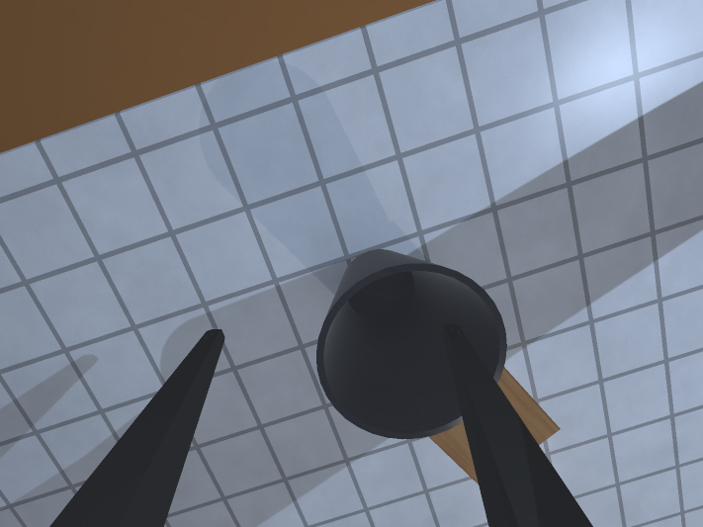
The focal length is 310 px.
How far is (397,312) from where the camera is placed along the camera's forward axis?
0.742 ft

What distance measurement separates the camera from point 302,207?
8.31 inches

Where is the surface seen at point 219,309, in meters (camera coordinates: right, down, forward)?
(-0.094, 0.033, 0.224)

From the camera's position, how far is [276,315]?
0.744ft

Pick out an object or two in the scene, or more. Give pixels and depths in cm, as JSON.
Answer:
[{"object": "cup", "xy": [402, 343], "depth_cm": 19.6}]

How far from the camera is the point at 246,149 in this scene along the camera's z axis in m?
0.202

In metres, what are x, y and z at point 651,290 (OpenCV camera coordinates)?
(0.225, 0.020, 0.236)

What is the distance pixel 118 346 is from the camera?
0.226 m

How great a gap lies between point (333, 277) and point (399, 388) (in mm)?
90

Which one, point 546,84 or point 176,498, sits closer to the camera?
point 546,84

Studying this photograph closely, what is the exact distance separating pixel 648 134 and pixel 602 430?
0.232 m

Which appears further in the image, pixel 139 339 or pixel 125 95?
pixel 125 95

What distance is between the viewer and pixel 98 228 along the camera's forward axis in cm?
20.8

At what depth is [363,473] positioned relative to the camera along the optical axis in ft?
0.851

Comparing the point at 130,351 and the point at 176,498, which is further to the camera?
the point at 176,498

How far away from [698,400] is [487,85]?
1.011 ft

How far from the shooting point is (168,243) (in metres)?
0.212

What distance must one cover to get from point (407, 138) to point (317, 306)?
0.130 metres
